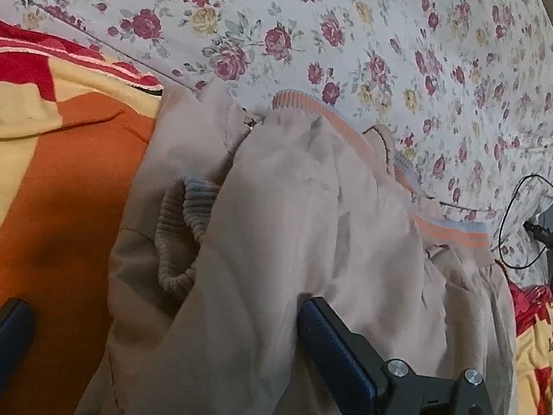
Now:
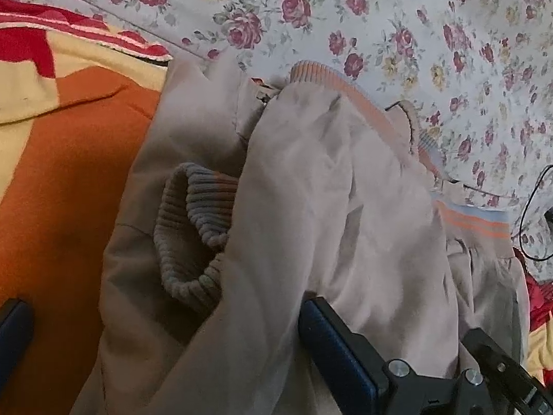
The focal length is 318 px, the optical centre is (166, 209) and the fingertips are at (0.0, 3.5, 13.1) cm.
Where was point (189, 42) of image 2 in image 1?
[179, 73]
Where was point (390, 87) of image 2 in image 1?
[366, 112]
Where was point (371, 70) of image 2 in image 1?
[347, 97]
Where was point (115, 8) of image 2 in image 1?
[111, 39]
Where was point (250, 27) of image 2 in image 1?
[235, 59]
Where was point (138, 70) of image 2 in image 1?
[134, 96]
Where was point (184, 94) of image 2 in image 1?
[179, 115]
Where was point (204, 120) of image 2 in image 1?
[198, 138]
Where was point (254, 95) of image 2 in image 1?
[241, 119]
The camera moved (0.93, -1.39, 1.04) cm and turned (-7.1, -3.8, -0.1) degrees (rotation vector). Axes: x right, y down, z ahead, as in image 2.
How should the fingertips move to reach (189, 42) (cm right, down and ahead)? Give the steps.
Same point in image 1: (179, 73)
Lens distortion: too large to triangulate
Estimated depth: about 22.2 cm
Right of the camera: about 1.8 cm
Down from the camera: about -13.0 cm
From the fingertips = (right, down, depth) - fingertips = (1.8, -13.0, 22.2) - (0.0, 3.5, 13.1) = (1.8, -16.5, 9.1) cm
Would the fingertips close on that exact spot? no
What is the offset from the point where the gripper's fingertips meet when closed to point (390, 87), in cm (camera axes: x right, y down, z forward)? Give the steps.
Same point in image 1: (366, 112)
Lens distortion: too large to triangulate
Estimated depth: about 21.9 cm
Right of the camera: about 20.4 cm
Down from the camera: about -11.1 cm
From the fingertips = (right, down, depth) - fingertips = (20.4, -11.1, 21.9) - (0.0, 3.5, 13.1) = (20.4, -14.6, 8.8) cm
Would the fingertips close on that exact spot? no
